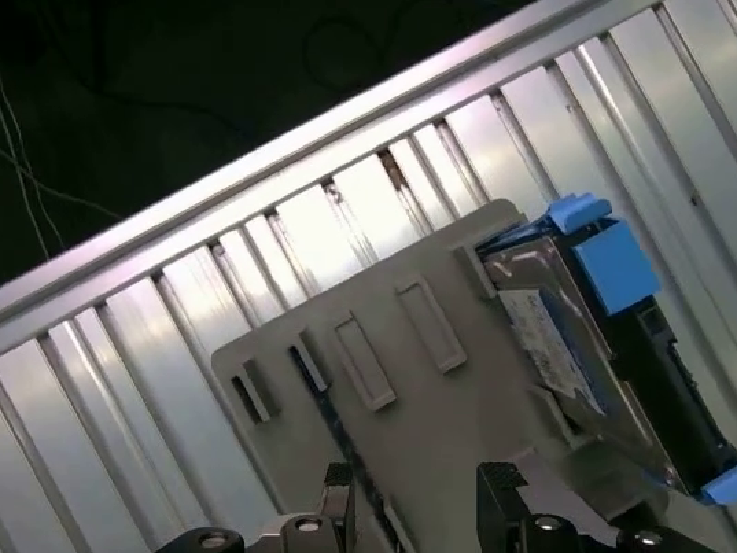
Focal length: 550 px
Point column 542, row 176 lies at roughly 13.4 inches from the camera.
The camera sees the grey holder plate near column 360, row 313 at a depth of 12.9 inches.
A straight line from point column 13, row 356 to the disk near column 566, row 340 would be 12.7 inches long.
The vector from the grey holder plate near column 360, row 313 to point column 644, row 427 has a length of 7.0 inches.
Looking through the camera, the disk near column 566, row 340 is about 8.6 inches away.
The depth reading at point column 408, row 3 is 46.0 inches.
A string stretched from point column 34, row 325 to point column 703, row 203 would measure 16.7 inches.
